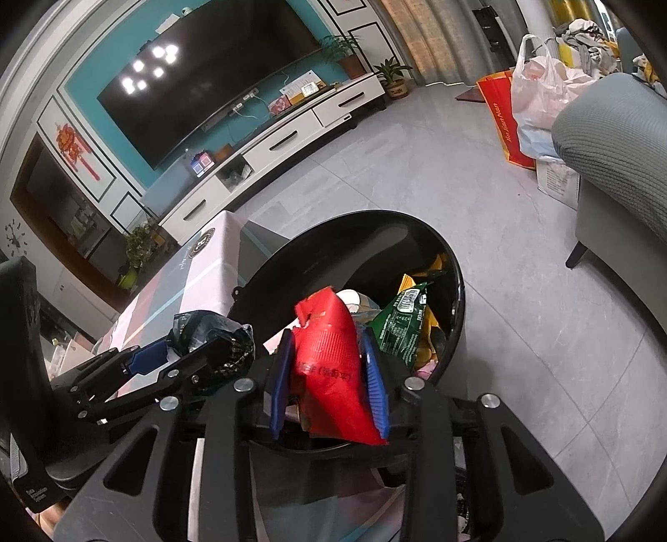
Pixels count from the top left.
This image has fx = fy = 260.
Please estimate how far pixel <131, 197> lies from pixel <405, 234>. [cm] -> Approximately 237.8 cm.
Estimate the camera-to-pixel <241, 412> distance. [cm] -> Roughly 6.5 cm from the viewpoint.
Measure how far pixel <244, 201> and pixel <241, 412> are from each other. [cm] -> 195.5 cm or so.
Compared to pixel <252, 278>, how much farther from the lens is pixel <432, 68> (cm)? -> Close to 131.6 cm.
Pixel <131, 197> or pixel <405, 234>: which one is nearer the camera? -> Pixel <405, 234> sits closer.
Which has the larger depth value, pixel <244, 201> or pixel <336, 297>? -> Farther: pixel <244, 201>
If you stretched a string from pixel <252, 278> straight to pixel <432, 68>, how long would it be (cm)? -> Somewhere around 241.3 cm.
